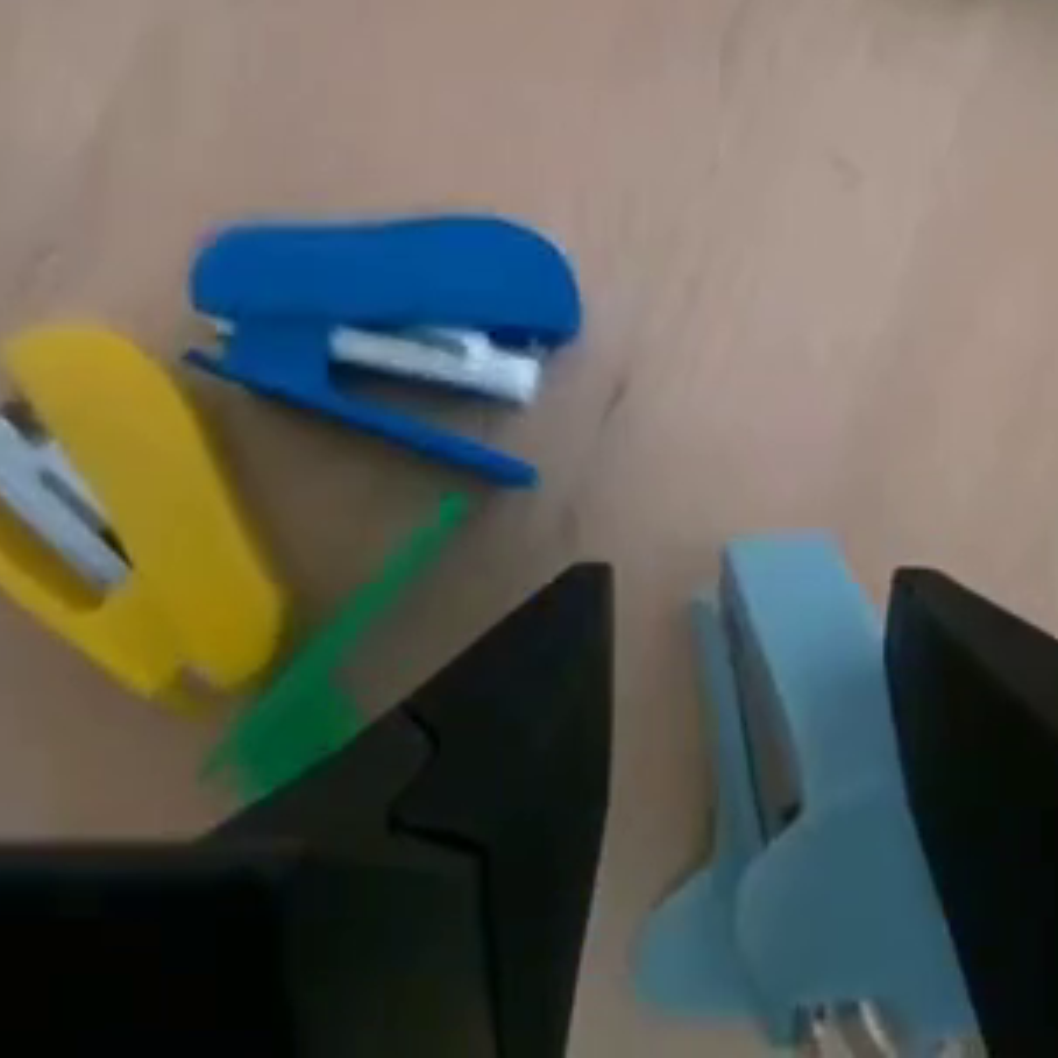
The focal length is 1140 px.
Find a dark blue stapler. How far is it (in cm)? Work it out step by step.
Pixel: (420, 302)
Endpoints: (214, 241), (540, 366)
Size in the image = sqrt((540 - 214)**2 + (366 - 241)**2) = 349 px
Real size ~ 3.4 cm
Depth = focal length * real size / size in the image = 1140 * 3.4 / 349 = 11.1 cm
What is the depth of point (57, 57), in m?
0.124
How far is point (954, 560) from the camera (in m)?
0.143
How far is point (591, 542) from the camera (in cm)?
13.3
